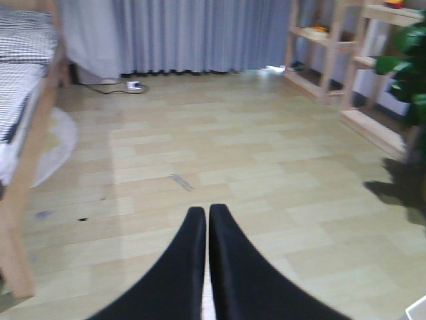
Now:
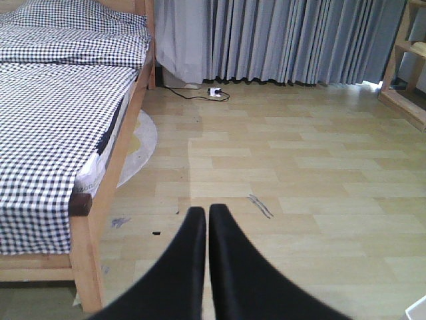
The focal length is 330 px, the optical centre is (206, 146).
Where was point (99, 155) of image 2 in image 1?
[7, 144]
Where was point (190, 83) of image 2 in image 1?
[106, 78]
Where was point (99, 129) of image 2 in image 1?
[5, 122]
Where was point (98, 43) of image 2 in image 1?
out of view
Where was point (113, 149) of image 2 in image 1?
[24, 142]
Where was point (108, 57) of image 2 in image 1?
[11, 55]
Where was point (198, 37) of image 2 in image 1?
[109, 32]
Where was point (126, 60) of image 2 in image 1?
[31, 56]
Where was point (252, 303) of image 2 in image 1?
on the gripper
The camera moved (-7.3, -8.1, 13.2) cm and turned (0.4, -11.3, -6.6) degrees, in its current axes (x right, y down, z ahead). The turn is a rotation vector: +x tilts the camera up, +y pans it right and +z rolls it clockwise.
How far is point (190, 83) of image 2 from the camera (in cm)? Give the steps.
In image 1: (106, 78)
Lens distortion: small
Corrected for the turn = (106, 78) rotated by (-0.4, 11.3, 6.6) degrees = (182, 76)
Shift in x = 182 - 190 = -8 px, too small to triangulate
Depth by eye ≈ 290.4 cm
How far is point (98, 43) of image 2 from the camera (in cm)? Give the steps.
In image 1: out of view, so can't triangulate
Depth by eye ≈ 180.9 cm
